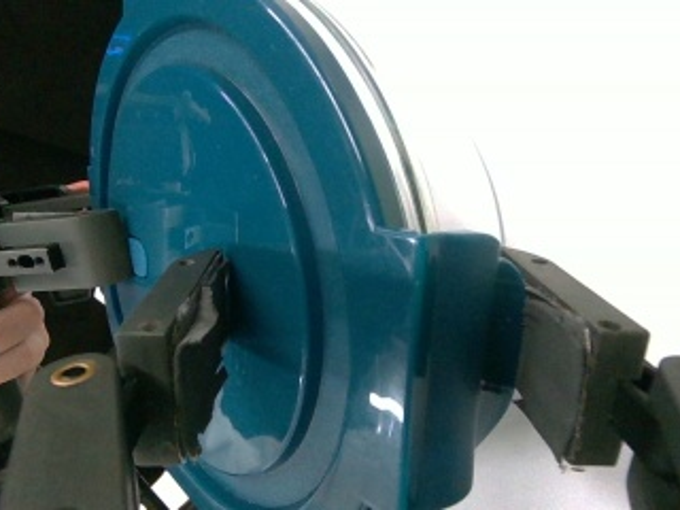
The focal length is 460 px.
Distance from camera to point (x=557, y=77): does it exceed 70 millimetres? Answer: Yep.
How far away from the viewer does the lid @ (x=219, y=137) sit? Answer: 93 millimetres.
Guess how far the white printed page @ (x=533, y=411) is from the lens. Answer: I don't see any white printed page in this image.
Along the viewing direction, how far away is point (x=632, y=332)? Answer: 68 millimetres.
